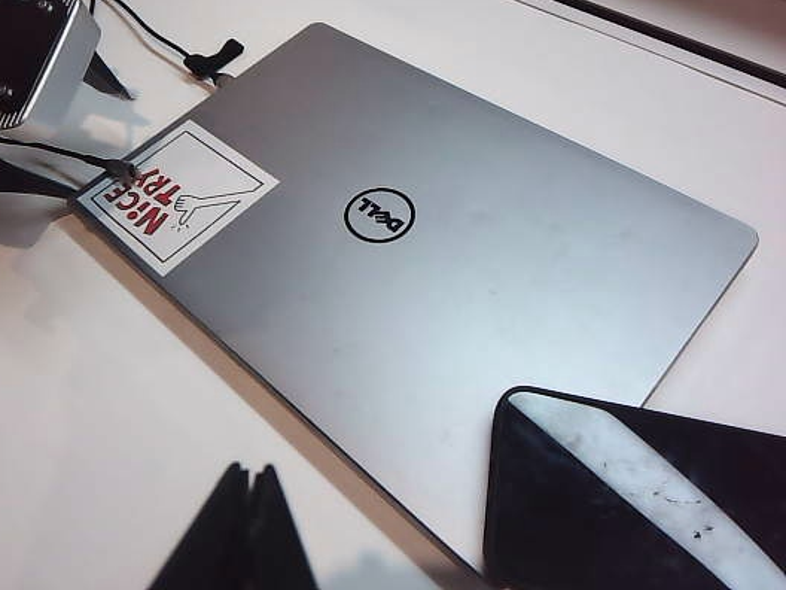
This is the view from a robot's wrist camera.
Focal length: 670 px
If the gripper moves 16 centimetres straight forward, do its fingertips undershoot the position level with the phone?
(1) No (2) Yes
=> 1
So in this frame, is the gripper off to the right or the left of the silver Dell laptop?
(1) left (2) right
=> 1
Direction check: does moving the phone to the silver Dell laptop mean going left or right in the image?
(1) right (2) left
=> 2
